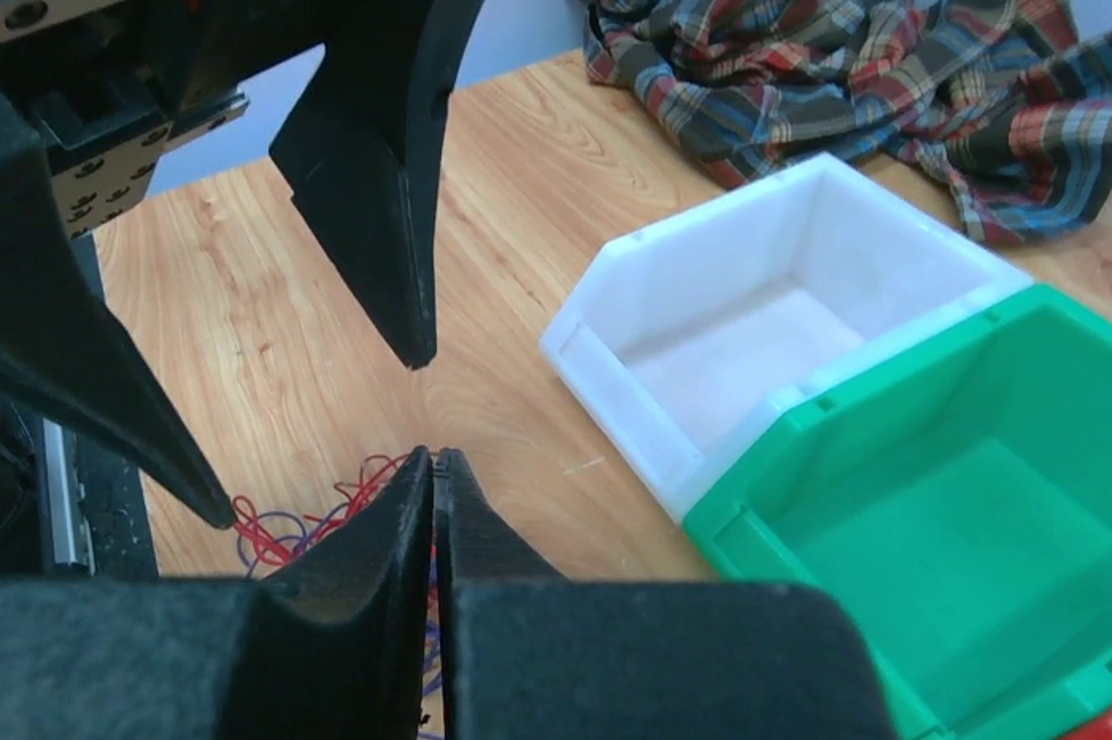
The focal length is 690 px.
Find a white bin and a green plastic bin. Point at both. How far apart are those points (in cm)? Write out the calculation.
White bin: at (768, 292), depth ~ 40.7 cm
Green plastic bin: at (936, 493), depth ~ 31.5 cm
Offset across the image ~ 11.1 cm
Depth offset = 40.7 - 31.5 = 9.2 cm
Distance = sqrt(offset across the image**2 + depth offset**2) = sqrt(11.1**2 + 9.2**2) = 14.4 cm
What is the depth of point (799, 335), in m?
0.386
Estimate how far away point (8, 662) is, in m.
0.031
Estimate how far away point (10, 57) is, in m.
0.111
